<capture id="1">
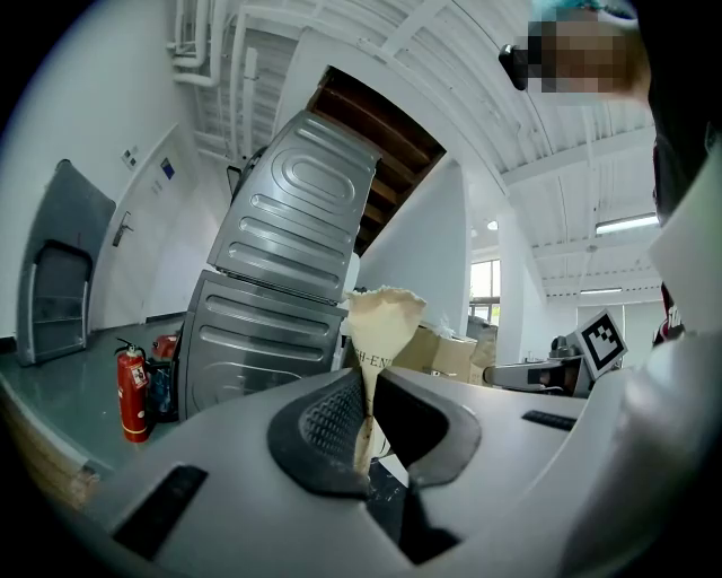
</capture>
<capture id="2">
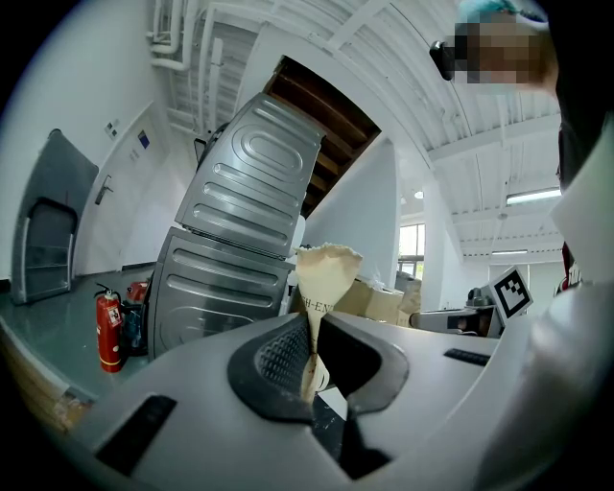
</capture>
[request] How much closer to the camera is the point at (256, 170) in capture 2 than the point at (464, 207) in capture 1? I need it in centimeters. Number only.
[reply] 62.8
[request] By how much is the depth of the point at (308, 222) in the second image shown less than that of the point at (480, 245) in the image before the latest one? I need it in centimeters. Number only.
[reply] 72.1
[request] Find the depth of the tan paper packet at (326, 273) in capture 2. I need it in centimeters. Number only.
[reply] 10.0
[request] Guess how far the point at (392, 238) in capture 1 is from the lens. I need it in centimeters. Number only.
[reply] 193.6
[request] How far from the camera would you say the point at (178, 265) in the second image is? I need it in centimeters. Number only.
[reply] 40.6
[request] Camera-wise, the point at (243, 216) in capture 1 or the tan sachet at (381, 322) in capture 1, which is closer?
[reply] tan sachet at (381, 322) in capture 1
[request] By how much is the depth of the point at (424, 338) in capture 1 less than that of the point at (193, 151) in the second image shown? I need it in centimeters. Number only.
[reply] 145.8
